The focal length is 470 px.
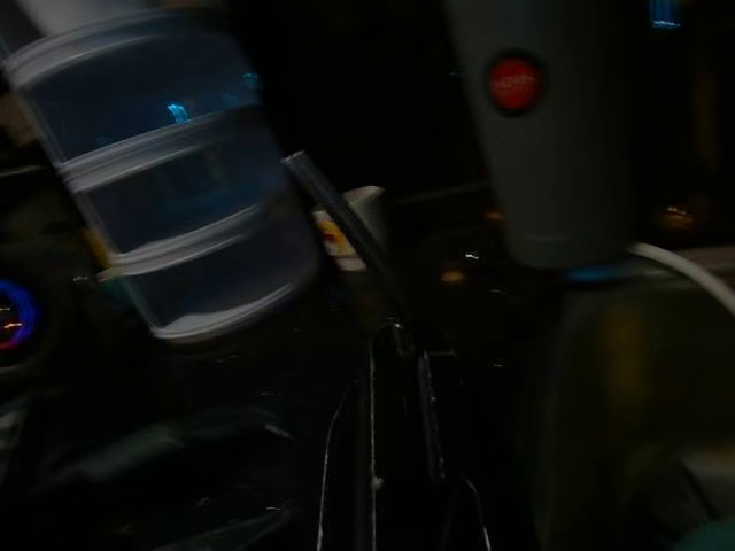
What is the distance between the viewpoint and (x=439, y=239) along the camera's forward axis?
0.539 m

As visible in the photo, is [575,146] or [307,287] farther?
[307,287]

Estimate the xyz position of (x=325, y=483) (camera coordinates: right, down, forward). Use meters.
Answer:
(-0.007, 0.034, 0.070)

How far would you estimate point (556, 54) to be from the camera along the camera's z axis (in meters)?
0.316

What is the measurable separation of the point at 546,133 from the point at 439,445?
0.320m

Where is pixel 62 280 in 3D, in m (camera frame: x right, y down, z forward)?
(-0.319, 0.018, 0.476)

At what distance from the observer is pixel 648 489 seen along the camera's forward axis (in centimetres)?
37.3

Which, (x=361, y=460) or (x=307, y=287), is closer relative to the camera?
(x=361, y=460)

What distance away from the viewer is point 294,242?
0.542 metres

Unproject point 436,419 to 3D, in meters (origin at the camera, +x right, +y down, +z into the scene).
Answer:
(0.011, 0.025, 0.075)

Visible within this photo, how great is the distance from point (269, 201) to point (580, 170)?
0.312m

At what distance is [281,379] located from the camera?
373mm

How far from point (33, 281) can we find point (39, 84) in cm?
19.0

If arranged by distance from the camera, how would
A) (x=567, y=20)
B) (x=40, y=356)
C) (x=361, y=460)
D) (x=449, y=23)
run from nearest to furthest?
1. (x=361, y=460)
2. (x=567, y=20)
3. (x=449, y=23)
4. (x=40, y=356)

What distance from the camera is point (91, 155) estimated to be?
1.488ft

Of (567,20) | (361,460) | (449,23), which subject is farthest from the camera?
(449,23)

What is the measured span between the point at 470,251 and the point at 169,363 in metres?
0.335

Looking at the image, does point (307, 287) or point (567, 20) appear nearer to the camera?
point (567, 20)

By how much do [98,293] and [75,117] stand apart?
18.4 cm

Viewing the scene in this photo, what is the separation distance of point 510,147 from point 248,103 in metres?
0.294

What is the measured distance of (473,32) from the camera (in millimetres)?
338

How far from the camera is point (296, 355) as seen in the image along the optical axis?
1.327 ft

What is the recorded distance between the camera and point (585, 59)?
0.316 m
